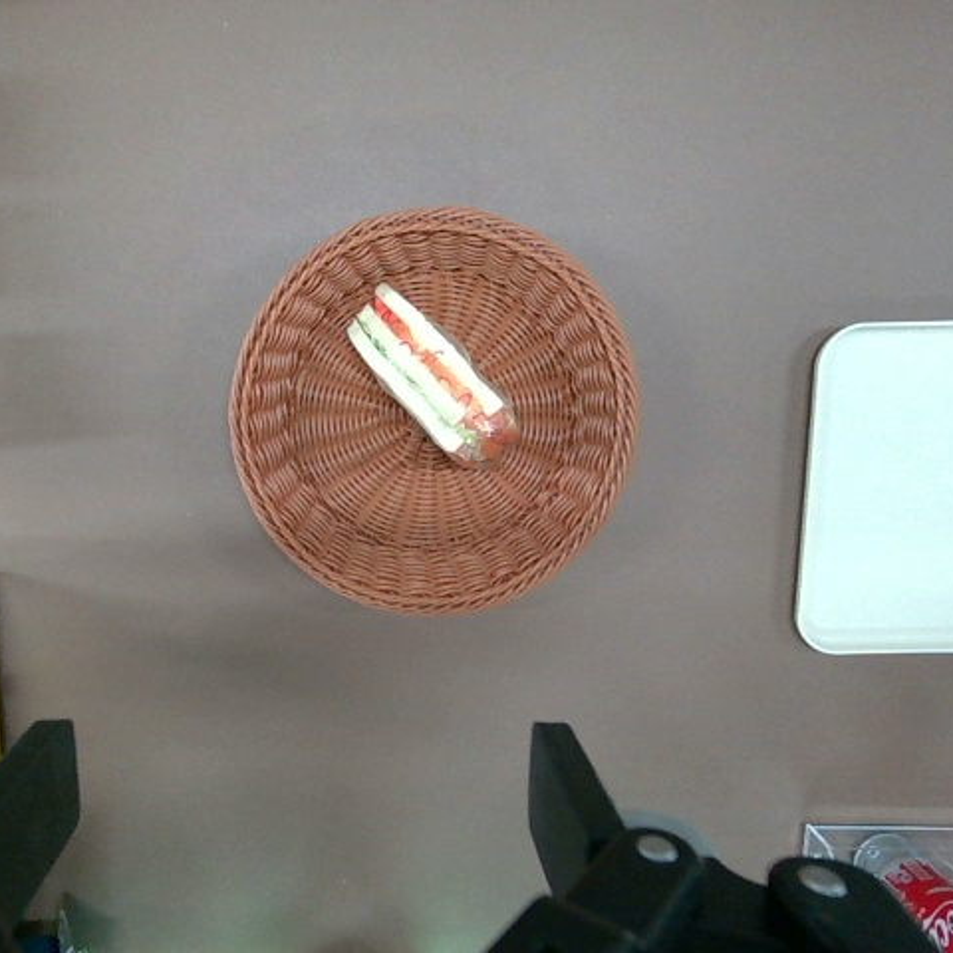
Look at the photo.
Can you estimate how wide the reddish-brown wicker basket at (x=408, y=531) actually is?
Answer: 0.289 m.
